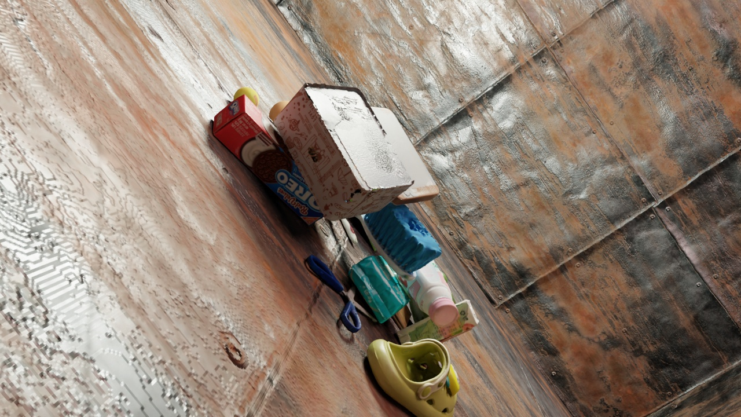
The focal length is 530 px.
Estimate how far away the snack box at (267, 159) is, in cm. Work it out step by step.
Edge pixels: (219, 111), (323, 215)
Real size ≈ 20.8 cm
Size in pixels = √((323 - 219)² + (215 - 111)²) = 147 px
Distance = focal length × real size / size in pixels = 530 × 20.8 / 147 = 75.0 cm
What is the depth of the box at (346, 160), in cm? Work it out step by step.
Edge pixels: (308, 84), (375, 211)
Real size ≈ 21.6 cm
Size in pixels = √((375 - 308)² + (211 - 84)²) = 144 px
Distance = focal length × real size / size in pixels = 530 × 21.6 / 144 = 79.5 cm
